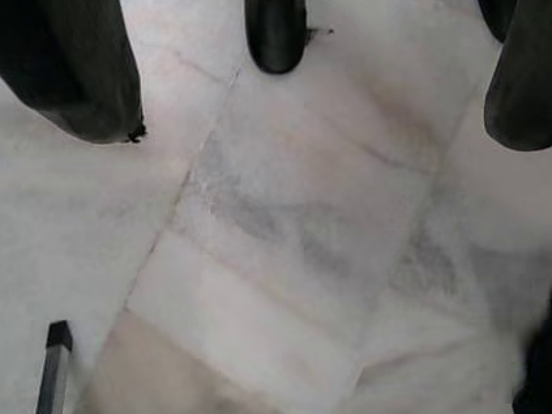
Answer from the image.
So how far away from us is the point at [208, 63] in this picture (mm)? about 582mm
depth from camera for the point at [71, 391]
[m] about 0.630m
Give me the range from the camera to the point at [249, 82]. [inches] about 23.1in
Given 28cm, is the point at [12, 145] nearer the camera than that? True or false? false
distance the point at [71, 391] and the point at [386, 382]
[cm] about 37.7cm
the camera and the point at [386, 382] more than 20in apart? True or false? true
